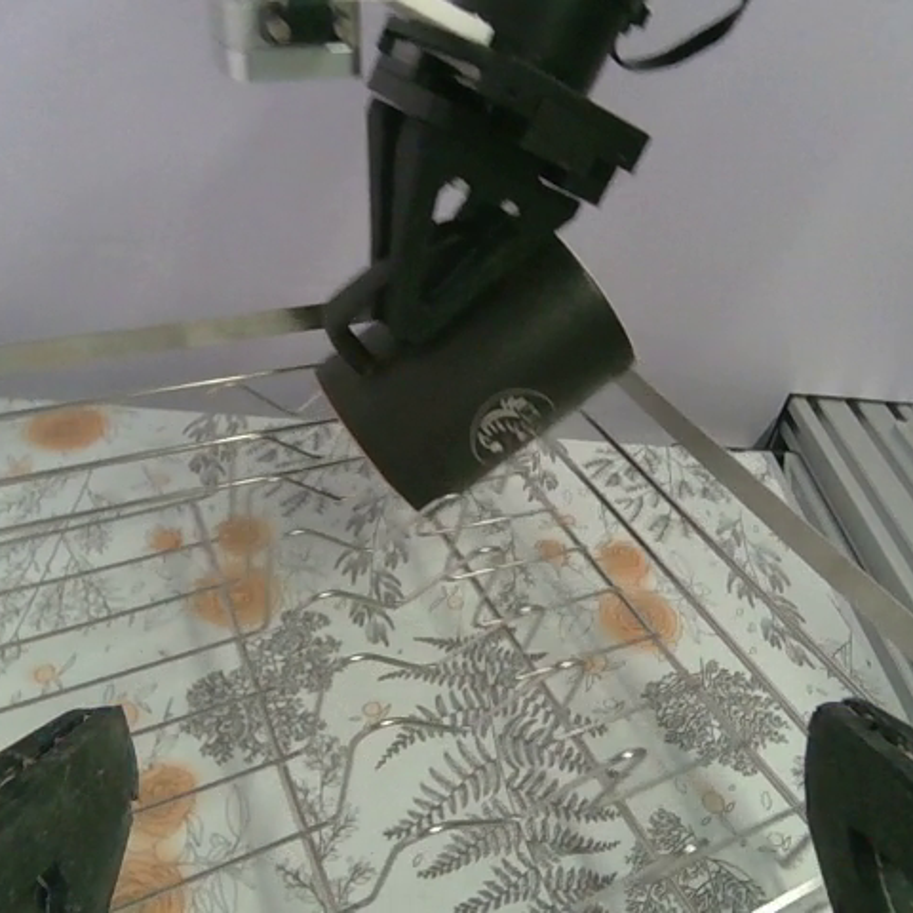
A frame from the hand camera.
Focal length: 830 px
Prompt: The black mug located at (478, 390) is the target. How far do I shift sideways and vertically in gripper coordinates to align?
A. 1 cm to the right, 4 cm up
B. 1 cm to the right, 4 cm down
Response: B

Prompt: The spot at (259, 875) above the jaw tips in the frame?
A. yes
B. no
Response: B

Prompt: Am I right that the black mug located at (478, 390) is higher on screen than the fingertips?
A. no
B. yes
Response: B

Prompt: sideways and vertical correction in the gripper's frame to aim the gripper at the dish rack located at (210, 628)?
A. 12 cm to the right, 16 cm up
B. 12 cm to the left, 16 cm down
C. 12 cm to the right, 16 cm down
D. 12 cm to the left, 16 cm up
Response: B

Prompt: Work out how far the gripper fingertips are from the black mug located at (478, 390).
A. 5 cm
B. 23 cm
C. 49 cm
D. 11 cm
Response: B

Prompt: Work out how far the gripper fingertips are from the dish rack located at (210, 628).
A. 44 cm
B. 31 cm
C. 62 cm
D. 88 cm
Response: B

